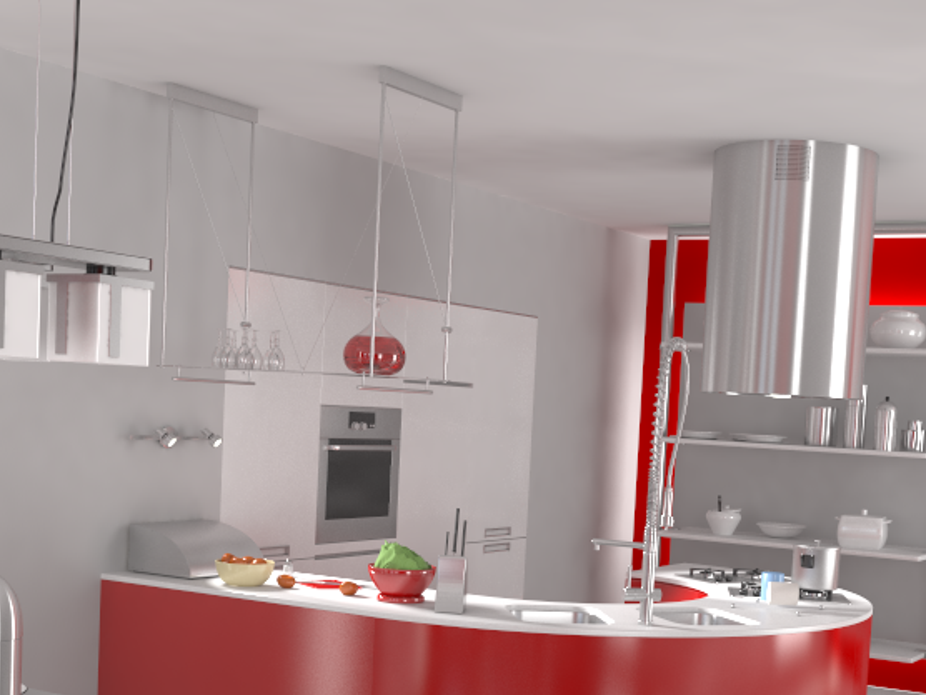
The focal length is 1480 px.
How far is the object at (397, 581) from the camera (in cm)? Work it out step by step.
Edge pixels: (367, 571), (435, 573)
Physical size ~ 23.0 cm
Size in pixels = sqrt((435 - 367)**2 + (573 - 571)**2) = 68 px
Depth = focal length * physical size / size in pixels = 1480 * 23.0 / 68 = 500.6 cm
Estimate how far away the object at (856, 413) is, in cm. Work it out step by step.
Edge pixels: (861, 386), (855, 448)
Physical size ~ 32.1 cm
Size in pixels = sqrt((861 - 855)**2 + (448 - 386)**2) = 62 px
Depth = focal length * physical size / size in pixels = 1480 * 32.1 / 62 = 766.3 cm
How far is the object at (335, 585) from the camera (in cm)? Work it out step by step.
Edge pixels: (296, 582), (365, 587)
Physical size ~ 24.5 cm
Size in pixels = sqrt((365 - 296)**2 + (587 - 582)**2) = 69 px
Depth = focal length * physical size / size in pixels = 1480 * 24.5 / 69 = 525.5 cm
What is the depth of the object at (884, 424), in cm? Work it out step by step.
Edge pixels: (886, 396), (886, 452)
Physical size ~ 27.8 cm
Size in pixels = 452 - 396 = 56 px
Depth = focal length * physical size / size in pixels = 1480 * 27.8 / 56 = 734.7 cm
